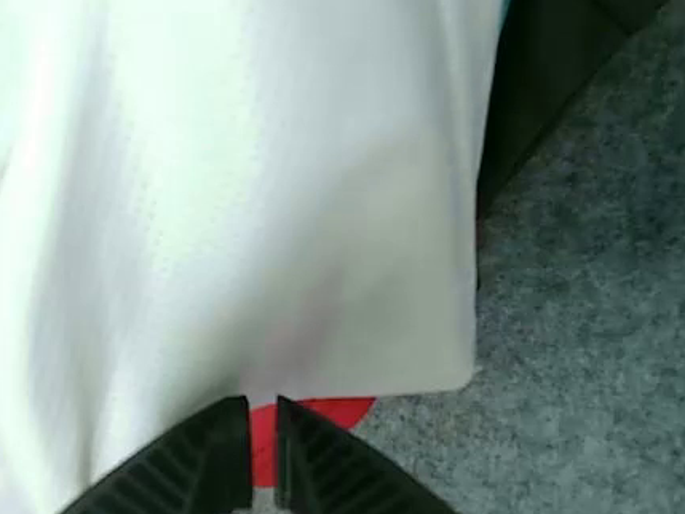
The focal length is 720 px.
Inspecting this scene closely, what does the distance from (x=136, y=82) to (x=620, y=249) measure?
12.1cm

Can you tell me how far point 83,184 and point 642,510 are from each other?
157 mm

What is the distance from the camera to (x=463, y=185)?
111mm

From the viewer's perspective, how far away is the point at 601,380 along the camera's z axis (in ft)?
0.57

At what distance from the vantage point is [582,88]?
0.16 metres

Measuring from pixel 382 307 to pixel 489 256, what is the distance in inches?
2.29

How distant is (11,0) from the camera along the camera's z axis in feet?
0.25

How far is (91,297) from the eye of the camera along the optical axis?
91mm

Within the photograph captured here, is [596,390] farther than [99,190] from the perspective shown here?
Yes

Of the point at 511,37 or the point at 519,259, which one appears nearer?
the point at 511,37

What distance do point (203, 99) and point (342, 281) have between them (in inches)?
1.43

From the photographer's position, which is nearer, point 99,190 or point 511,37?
point 99,190

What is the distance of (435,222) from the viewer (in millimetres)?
109

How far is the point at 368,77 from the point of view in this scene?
0.09 metres

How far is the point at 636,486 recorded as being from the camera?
178 millimetres

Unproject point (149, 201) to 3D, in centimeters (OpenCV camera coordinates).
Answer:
(-2.4, -0.7, 8.9)

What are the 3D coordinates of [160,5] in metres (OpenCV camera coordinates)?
(-0.020, -0.028, 0.080)

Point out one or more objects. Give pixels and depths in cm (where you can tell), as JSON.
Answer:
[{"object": "white shirt", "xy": [149, 150], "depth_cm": 8.6}, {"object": "red shirt", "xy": [339, 411]}]
